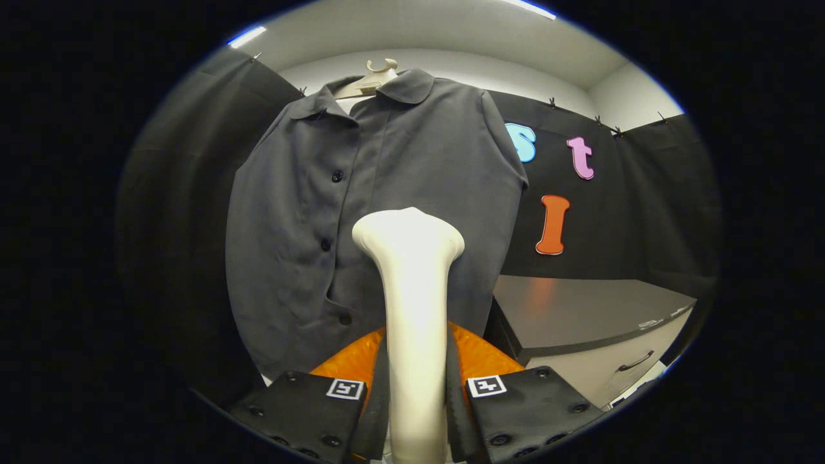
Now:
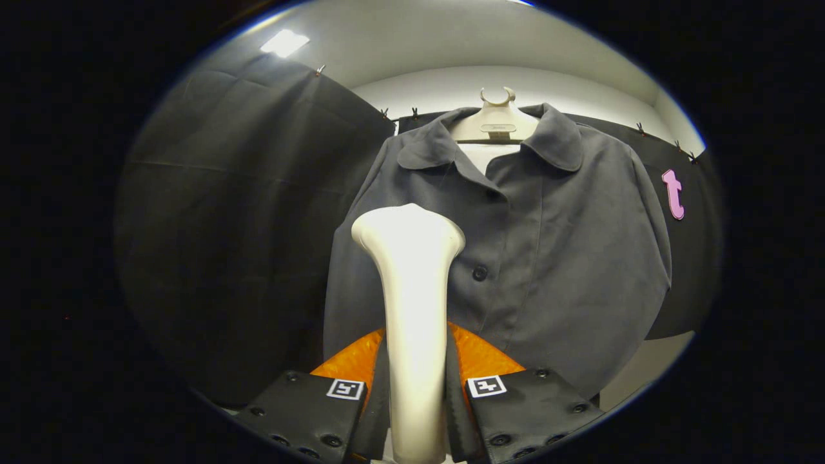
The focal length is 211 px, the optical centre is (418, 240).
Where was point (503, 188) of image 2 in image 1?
[359, 120]
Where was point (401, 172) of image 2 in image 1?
[292, 122]
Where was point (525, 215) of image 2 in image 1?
[373, 134]
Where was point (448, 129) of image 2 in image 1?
[332, 90]
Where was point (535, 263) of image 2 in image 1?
[378, 164]
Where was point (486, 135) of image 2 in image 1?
[359, 91]
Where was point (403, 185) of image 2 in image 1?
[291, 130]
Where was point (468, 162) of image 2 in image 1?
[338, 108]
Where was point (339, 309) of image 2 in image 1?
[236, 231]
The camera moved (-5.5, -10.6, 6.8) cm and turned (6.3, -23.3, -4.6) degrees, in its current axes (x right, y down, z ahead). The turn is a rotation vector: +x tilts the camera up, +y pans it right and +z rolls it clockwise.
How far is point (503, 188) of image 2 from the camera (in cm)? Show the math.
Same point in image 1: (359, 120)
Lens distortion: too large to triangulate
Depth by eye ≈ 21.5 cm
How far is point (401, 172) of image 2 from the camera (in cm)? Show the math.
Same point in image 1: (292, 122)
Lens distortion: too large to triangulate
Depth by eye ≈ 28.6 cm
